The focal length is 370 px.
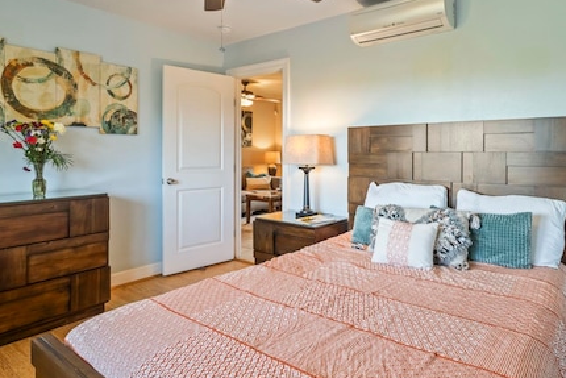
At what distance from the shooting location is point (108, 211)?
3.27 metres

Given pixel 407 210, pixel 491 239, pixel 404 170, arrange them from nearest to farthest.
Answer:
pixel 491 239 < pixel 407 210 < pixel 404 170

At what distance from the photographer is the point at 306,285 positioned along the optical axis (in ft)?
5.81

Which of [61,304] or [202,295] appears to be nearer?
[202,295]

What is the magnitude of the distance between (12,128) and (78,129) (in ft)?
1.57

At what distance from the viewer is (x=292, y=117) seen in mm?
3735

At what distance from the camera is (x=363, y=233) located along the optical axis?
2.41 meters

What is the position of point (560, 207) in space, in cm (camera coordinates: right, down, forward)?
(164, 11, 201)

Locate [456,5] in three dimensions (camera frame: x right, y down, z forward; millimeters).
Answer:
(1260, -1330, 2473)

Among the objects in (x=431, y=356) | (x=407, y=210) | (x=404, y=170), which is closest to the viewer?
(x=431, y=356)

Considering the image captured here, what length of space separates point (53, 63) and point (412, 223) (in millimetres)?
3133

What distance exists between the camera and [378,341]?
122 centimetres

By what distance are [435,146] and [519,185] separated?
628mm

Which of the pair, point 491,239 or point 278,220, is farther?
point 278,220

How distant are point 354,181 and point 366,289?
60.3 inches

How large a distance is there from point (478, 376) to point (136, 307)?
1242 millimetres

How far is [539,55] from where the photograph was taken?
2166 mm

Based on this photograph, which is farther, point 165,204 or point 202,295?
point 165,204

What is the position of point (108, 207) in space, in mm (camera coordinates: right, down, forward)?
(-1357, 130, 3256)

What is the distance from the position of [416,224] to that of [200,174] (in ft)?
8.64

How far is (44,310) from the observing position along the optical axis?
117 inches

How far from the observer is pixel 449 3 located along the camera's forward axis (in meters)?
2.37

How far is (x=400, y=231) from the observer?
80.2 inches
